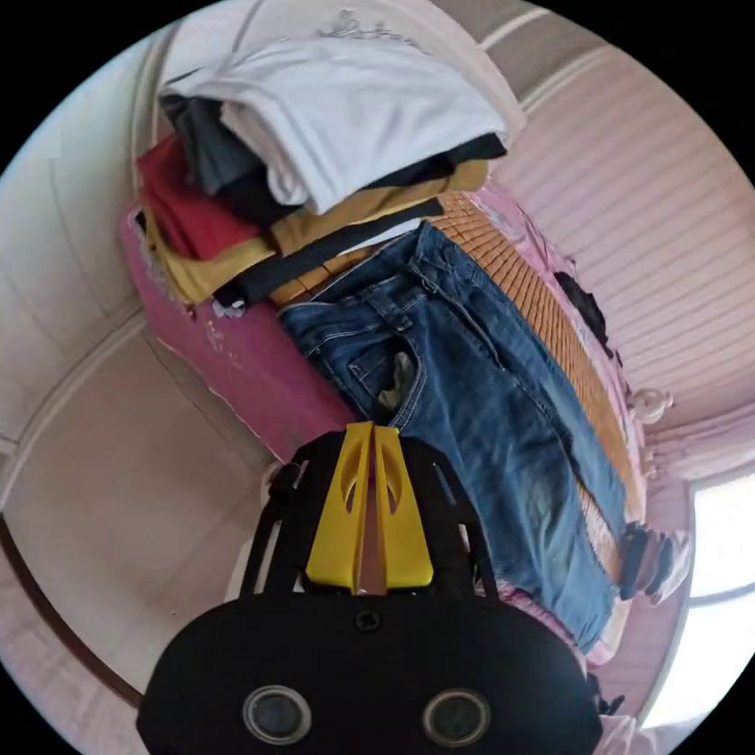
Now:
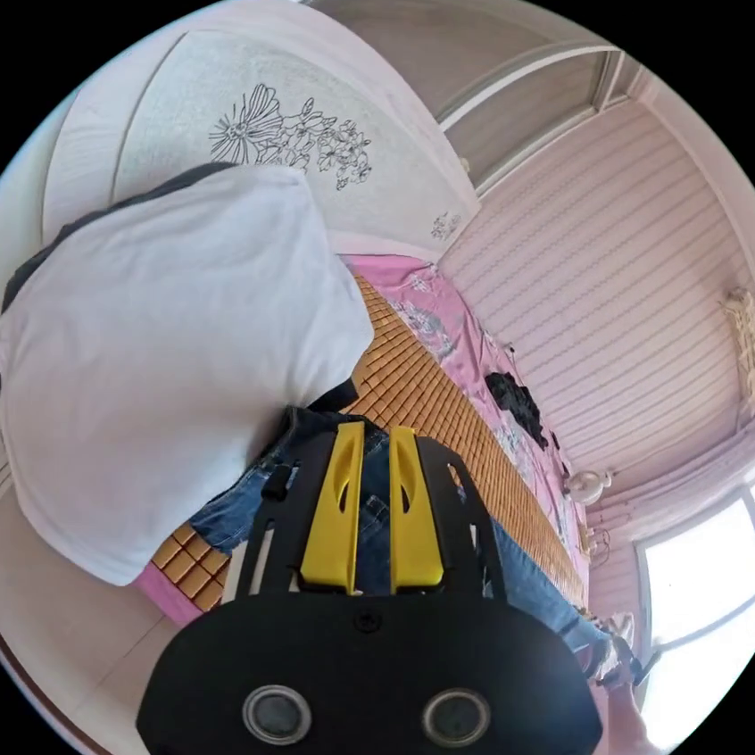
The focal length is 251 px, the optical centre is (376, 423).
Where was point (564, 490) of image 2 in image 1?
[628, 405]
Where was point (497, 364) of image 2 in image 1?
[562, 268]
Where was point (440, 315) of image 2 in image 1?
[504, 213]
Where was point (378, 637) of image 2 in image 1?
on the gripper
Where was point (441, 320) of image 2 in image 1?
[506, 217]
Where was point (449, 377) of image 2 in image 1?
[524, 260]
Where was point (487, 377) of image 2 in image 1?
[556, 273]
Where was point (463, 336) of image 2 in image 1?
[528, 235]
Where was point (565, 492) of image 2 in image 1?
[629, 406]
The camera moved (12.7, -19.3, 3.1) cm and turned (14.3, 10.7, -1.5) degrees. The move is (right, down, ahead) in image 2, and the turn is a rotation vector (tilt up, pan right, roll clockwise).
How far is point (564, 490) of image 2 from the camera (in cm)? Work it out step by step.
Same point in image 1: (628, 405)
Lens distortion: too large to triangulate
Depth: about 125.7 cm
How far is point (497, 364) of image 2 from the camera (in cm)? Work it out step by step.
Same point in image 1: (562, 268)
Lens distortion: too large to triangulate
Depth: about 133.3 cm
